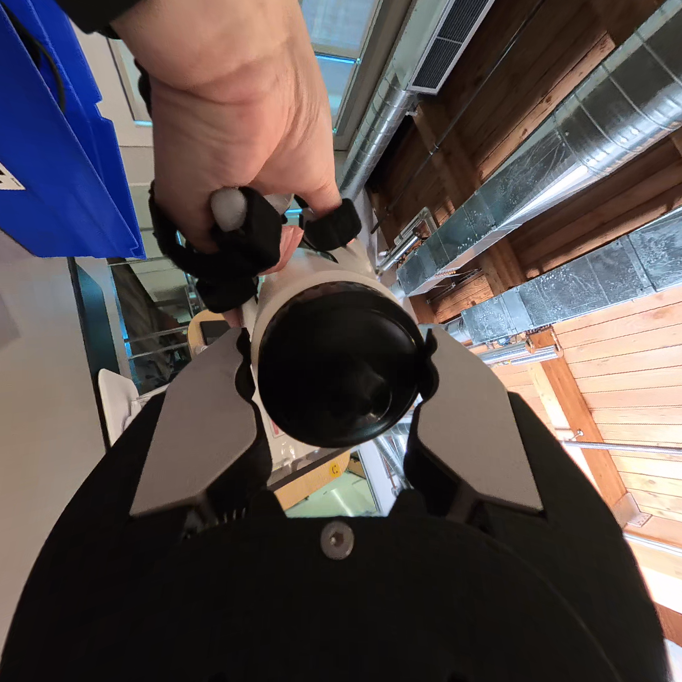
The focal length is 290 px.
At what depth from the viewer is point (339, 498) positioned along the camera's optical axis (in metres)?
4.64

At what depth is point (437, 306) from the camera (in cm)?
357.1

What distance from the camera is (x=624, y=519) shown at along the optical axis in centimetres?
213.8

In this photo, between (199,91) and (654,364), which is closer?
(199,91)

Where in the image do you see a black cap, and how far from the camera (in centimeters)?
(337, 373), 10.0 centimeters

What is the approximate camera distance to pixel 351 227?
0.18 m

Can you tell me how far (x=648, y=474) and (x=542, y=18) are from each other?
10.894 feet

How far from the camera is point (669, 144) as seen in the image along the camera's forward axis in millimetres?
1624

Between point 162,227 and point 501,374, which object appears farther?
point 501,374

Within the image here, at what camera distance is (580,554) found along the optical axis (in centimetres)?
5.2

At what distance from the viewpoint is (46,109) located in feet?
0.60

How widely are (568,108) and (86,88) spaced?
198.5 centimetres

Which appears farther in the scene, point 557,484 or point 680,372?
point 680,372

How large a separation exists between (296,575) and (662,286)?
2048mm

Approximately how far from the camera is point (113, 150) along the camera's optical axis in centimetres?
38.3

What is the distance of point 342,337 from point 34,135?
27.4cm

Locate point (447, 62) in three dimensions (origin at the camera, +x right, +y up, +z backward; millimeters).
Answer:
(768, 2002, -2058)

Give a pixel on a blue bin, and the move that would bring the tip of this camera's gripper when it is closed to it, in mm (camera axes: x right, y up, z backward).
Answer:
[55,147], offset (-207, 134, -64)

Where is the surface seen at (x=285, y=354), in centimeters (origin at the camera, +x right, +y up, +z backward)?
(-1.9, -0.5, -10.0)
